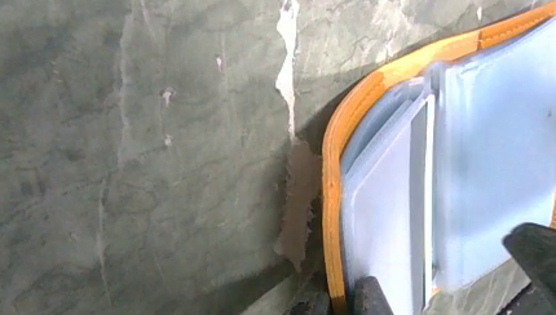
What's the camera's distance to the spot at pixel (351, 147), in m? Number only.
0.147
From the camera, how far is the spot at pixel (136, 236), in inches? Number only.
4.7
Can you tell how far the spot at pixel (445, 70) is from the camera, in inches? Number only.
6.6
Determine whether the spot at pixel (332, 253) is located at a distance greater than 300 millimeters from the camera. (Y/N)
N.
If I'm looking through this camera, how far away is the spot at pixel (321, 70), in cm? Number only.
14.1
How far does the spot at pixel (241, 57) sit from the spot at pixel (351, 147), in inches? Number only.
1.5
